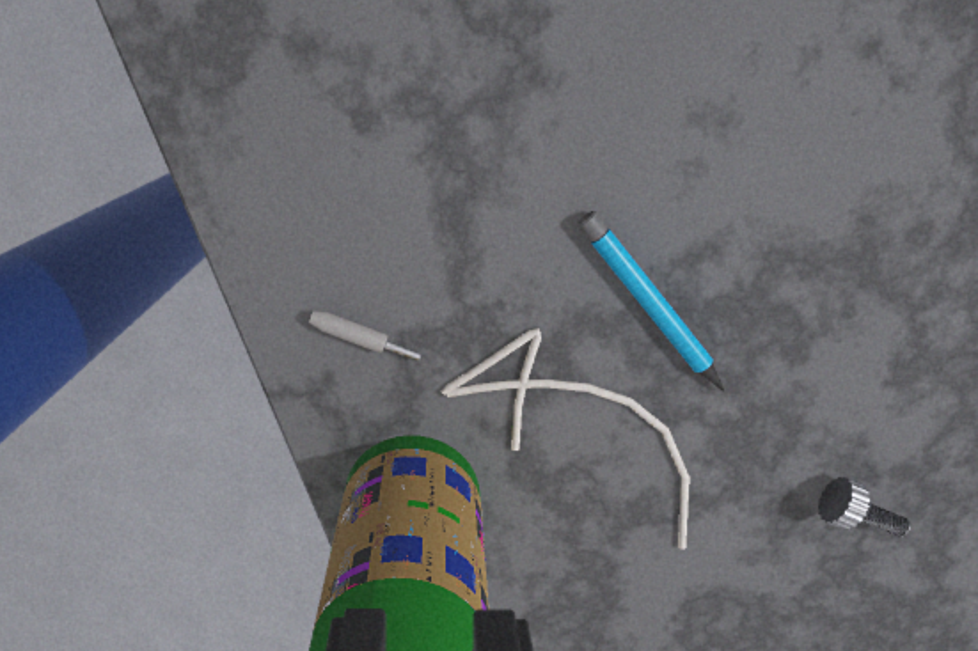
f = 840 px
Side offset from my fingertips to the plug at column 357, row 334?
Approximately 0.033 metres left.
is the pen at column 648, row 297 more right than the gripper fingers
yes
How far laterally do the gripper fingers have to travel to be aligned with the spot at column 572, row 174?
Roughly 0.062 metres right.
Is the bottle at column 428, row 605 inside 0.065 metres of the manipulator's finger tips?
no
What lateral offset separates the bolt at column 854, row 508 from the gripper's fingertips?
For the bolt at column 854, row 508: 0.202 metres right.
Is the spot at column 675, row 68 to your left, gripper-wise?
no
